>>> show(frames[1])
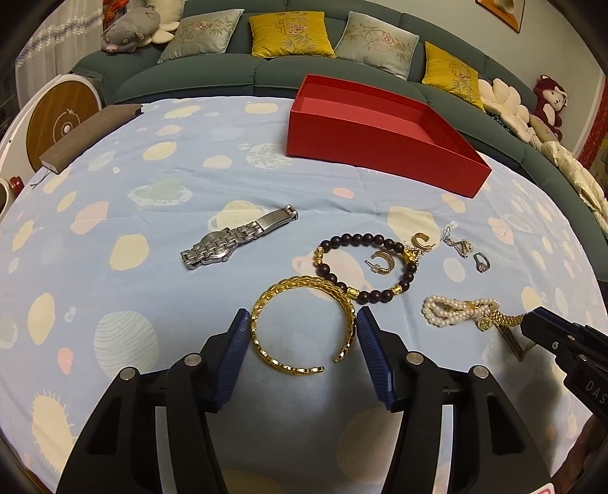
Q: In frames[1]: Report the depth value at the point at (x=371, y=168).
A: 22.9 cm from the camera.
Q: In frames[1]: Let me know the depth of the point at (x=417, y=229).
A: It's 18.5 cm away.
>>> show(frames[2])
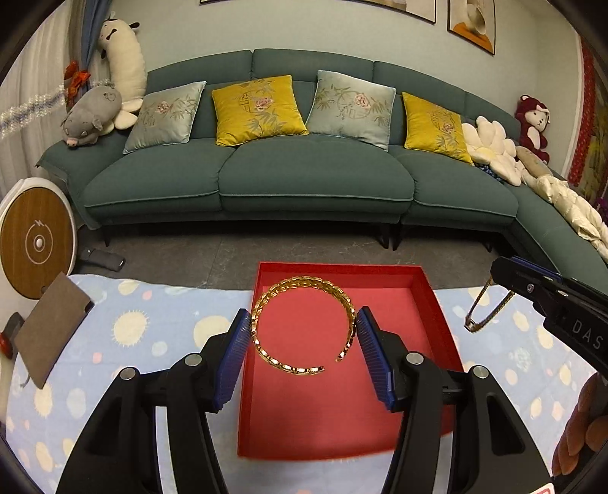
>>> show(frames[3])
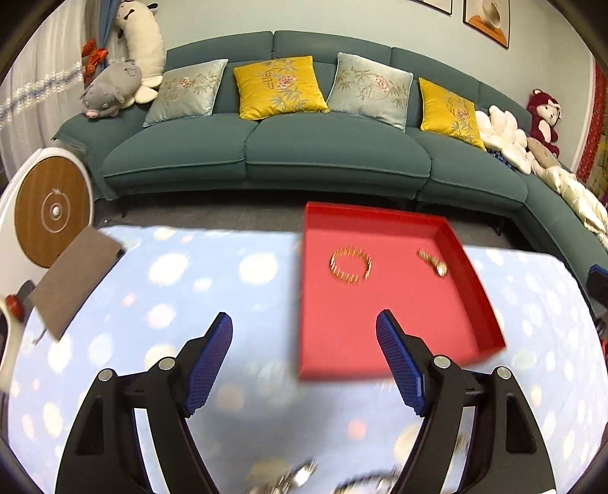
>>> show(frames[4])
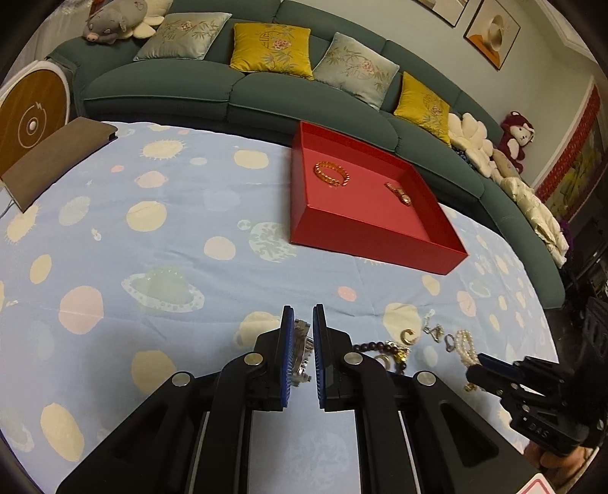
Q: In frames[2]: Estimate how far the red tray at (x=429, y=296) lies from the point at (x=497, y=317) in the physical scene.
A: ~17.9 cm
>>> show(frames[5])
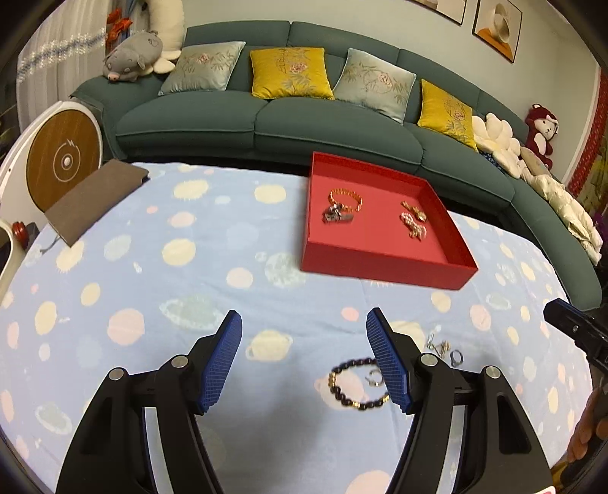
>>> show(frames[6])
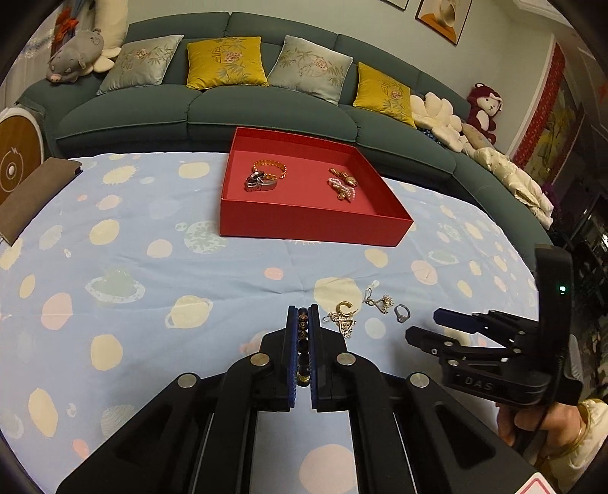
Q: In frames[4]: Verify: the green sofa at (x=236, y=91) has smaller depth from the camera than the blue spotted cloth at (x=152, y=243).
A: No
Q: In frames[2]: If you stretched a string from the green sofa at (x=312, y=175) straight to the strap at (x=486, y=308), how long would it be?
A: About 63.2 cm apart.
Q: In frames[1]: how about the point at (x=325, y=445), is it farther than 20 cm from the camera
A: No
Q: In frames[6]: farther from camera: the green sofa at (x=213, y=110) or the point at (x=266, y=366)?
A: The green sofa at (x=213, y=110) is the farther one.
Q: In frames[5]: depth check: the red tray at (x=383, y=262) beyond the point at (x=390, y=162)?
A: No
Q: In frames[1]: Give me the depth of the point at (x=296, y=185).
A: Looks like 19.8 cm.
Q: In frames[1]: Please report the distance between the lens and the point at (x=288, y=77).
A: Somewhere near 68.8 cm.
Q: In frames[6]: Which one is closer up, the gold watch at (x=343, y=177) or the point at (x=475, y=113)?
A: The nearer one is the gold watch at (x=343, y=177).
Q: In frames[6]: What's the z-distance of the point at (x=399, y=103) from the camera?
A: About 112.7 cm.
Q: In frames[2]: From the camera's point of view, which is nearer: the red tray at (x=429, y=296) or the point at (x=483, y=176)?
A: The red tray at (x=429, y=296).
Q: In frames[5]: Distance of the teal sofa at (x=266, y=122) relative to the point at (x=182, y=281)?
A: Just about 76.7 cm.
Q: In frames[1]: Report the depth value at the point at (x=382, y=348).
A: Estimated at 8.1 cm.
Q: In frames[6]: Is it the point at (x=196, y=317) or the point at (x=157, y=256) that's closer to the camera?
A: The nearer one is the point at (x=196, y=317).
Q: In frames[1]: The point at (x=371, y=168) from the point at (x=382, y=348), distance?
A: approx 19.9 cm
